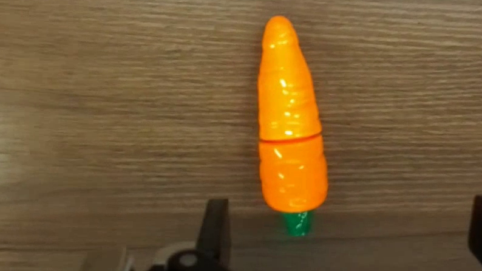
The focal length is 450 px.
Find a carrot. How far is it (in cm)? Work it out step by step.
Pixel: (292, 169)
Endpoints: (282, 16), (297, 235)
Span in pixels = sqrt((297 - 282)^2 + (235 - 16)^2) = 220 px
Physical span ≈ 11.3 cm
Distance = focal length * physical span / span in pixels = 450 * 11.3 / 220 = 23.1 cm
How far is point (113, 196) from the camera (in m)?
0.260
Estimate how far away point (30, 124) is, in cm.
24.7
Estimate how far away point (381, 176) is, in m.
0.263
